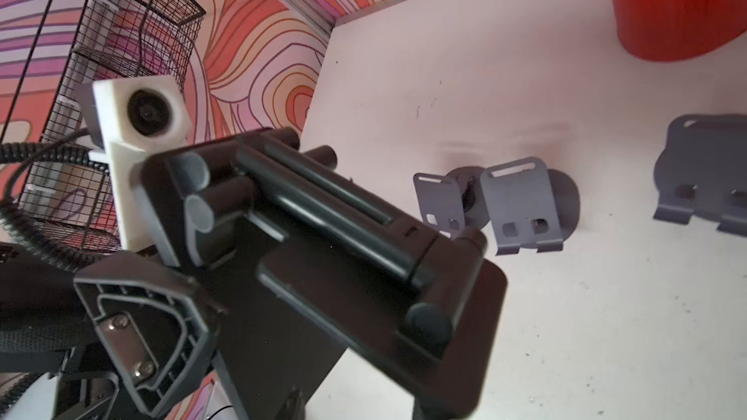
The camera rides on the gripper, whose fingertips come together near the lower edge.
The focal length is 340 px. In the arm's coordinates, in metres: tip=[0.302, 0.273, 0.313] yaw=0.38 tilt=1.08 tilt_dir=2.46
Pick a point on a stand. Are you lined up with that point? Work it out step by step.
Stand: pixel (340, 238)
Going straight down, the gripper lands at: (590, 389)
Error right in the picture: about -0.002 m
Error up in the picture: about 0.045 m
Picture right, in the arm's axes = (cos(yaw), sin(yaw)) = (cos(0.38), sin(0.38)) = (0.929, 0.371)
Picture up, in the arm's axes = (-sin(yaw), cos(yaw)) = (-0.371, 0.929)
Move = error right * picture right + error up * picture up = -0.002 * (0.929, 0.371) + 0.045 * (-0.371, 0.929) = (-0.019, 0.041) m
New position = tip + move = (0.302, 0.273) + (-0.019, 0.041) = (0.283, 0.314) m
Length of the move = sqrt((-0.019)^2 + 0.041^2) = 0.045 m
Lined up (within 0.02 m)? 0.045 >= 0.02, so no
